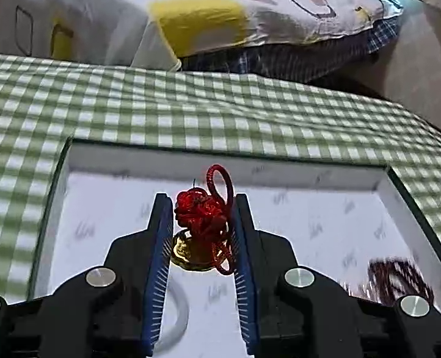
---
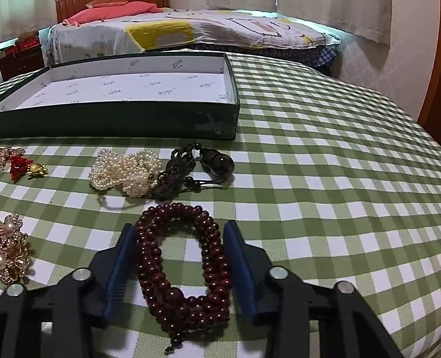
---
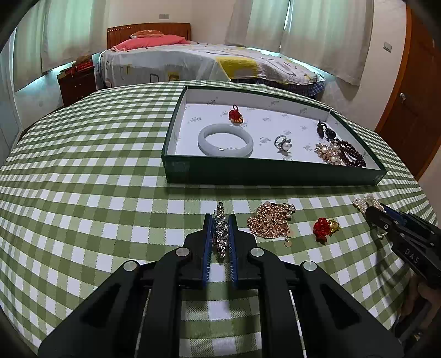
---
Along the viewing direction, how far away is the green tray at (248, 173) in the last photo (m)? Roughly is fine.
0.16 m from the camera.
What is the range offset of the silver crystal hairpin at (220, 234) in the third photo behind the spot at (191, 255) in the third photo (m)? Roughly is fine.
Roughly 0.05 m.
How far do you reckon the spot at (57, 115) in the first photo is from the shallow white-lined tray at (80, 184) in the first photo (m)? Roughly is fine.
Close to 0.11 m.
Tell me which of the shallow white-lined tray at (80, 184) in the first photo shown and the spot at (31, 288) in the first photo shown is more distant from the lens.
Probably the shallow white-lined tray at (80, 184) in the first photo shown.
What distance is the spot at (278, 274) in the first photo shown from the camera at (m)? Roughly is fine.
Roughly 0.08 m from the viewpoint.
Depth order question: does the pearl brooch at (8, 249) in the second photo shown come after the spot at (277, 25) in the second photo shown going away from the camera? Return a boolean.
False
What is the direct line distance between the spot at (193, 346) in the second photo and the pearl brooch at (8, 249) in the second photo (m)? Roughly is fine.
~0.11 m
